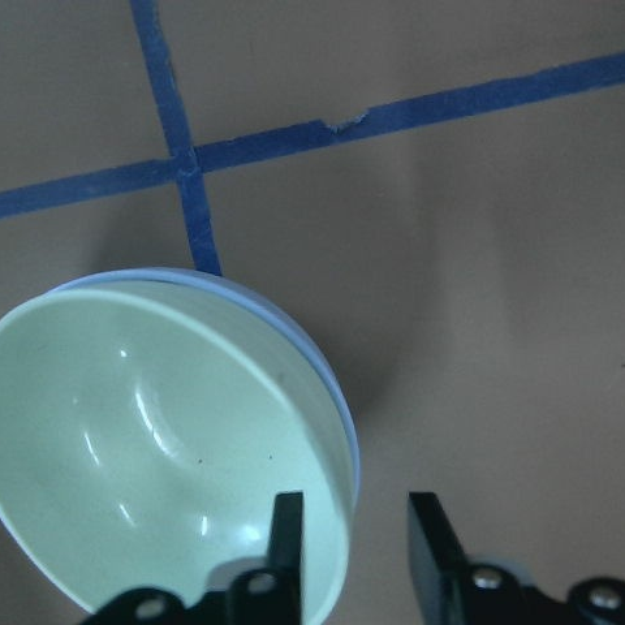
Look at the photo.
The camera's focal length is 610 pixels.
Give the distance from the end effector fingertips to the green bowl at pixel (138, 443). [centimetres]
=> 11.9
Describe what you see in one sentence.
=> A pale green bowl sits nested in a blue one on a brownish-grey surface marked with strips of blue tape, with two black gripper fingers at the bottom edge.
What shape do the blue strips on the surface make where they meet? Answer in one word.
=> Cross
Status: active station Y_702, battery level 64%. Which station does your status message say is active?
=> The active station is Y_702.
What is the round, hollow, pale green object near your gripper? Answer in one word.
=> Bowl
